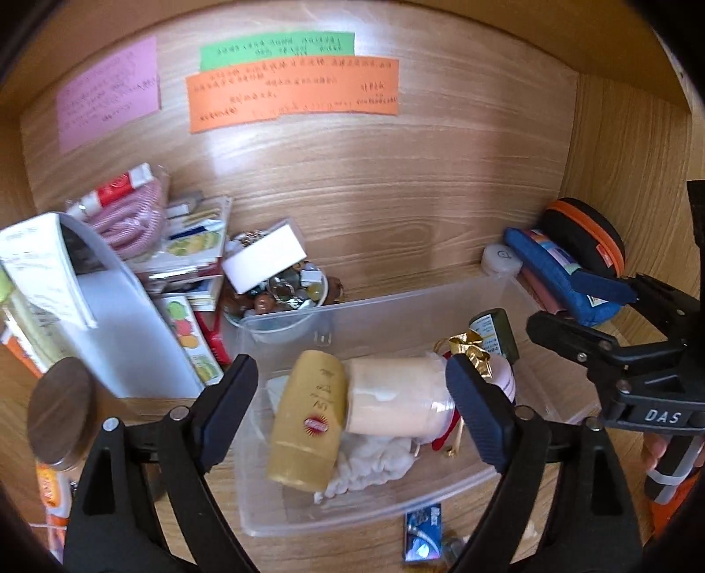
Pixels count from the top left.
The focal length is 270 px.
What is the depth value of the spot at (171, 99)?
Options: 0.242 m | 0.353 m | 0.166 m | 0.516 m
0.166 m
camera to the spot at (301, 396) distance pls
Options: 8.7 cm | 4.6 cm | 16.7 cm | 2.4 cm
16.7 cm
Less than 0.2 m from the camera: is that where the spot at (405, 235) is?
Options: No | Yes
No
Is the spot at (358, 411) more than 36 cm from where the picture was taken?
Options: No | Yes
No
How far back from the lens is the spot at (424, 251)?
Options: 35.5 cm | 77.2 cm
35.5 cm
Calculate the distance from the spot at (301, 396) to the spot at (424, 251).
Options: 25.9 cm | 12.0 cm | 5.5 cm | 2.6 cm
25.9 cm
